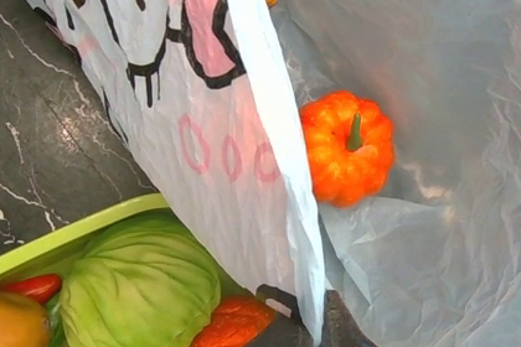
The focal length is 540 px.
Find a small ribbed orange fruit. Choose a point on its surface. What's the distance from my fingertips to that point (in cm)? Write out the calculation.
Where the fingertips would meet: pixel (317, 298), depth: about 14.9 cm
Small ribbed orange fruit: pixel (345, 146), depth: about 37.3 cm
Forward = object depth - fingertip depth = 37.3 - 14.9 = 22.4 cm
Right of the fingertips: about 1.6 cm
Down from the fingertips: about -7.9 cm
Distance = sqrt(forward^2 + right^2 + down^2) = sqrt(22.4^2 + 1.6^2 + (-7.9)^2) = 23.8 cm
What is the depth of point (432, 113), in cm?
35.1
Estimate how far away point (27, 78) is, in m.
0.35
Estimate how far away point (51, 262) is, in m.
0.33
